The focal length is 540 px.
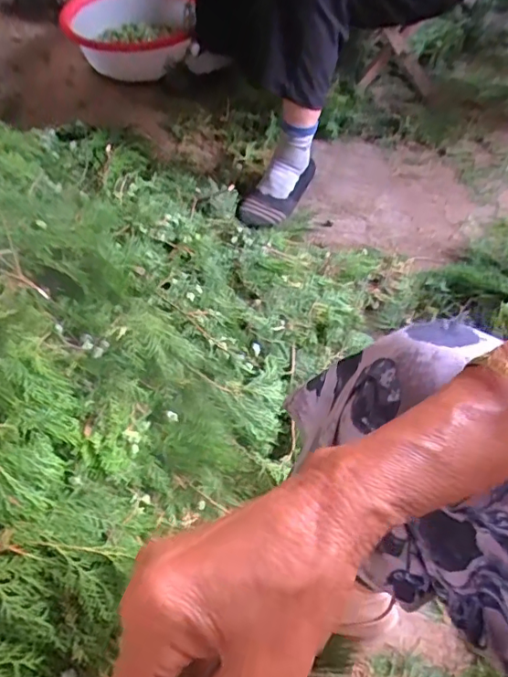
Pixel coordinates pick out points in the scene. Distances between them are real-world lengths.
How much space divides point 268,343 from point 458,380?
1.705ft

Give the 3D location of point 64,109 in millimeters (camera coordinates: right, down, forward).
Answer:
(-472, -572, 1343)

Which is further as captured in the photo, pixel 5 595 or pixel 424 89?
pixel 424 89

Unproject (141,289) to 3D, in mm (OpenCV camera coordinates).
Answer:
(-149, -65, 711)

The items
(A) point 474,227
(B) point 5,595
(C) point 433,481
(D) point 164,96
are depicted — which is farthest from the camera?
(D) point 164,96

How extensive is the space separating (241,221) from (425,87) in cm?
61.0

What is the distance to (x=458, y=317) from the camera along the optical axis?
840 mm

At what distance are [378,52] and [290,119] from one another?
14.97 inches

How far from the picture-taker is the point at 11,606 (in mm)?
506

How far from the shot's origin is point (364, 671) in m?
0.588

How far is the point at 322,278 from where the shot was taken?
881 mm

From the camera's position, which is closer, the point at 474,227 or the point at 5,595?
the point at 5,595

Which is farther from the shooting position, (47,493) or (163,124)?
(163,124)

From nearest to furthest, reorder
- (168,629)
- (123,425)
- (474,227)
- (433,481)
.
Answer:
1. (168,629)
2. (433,481)
3. (123,425)
4. (474,227)

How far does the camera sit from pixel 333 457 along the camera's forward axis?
0.232 meters

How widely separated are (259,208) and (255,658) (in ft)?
2.824

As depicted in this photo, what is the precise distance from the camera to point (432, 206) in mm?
1021

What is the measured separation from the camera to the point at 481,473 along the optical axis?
23.3 centimetres

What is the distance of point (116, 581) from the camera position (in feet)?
1.772

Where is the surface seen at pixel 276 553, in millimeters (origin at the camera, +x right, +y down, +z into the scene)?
(8, 78, 196)

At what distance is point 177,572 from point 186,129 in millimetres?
1114

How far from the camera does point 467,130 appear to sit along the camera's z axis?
1169mm

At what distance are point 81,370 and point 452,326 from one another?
46.4cm
